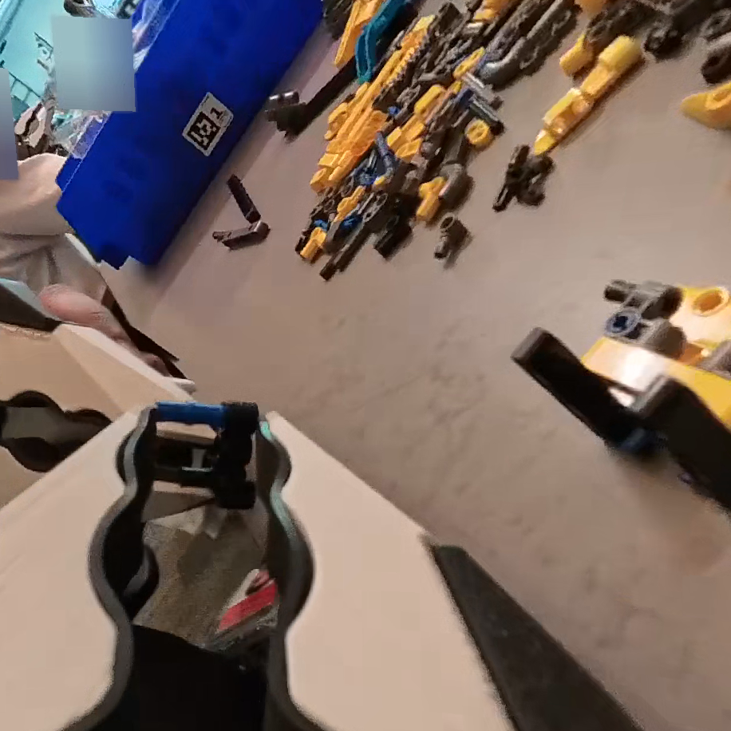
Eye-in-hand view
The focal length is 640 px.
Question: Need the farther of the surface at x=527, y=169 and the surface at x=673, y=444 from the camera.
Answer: surface at x=527, y=169

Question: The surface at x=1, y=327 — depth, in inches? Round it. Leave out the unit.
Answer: 7

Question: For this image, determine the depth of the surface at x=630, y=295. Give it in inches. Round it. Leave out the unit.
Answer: 7

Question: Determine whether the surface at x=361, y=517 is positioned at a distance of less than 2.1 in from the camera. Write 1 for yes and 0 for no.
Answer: 0

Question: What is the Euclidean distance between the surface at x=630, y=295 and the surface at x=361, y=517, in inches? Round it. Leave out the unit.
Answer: 4

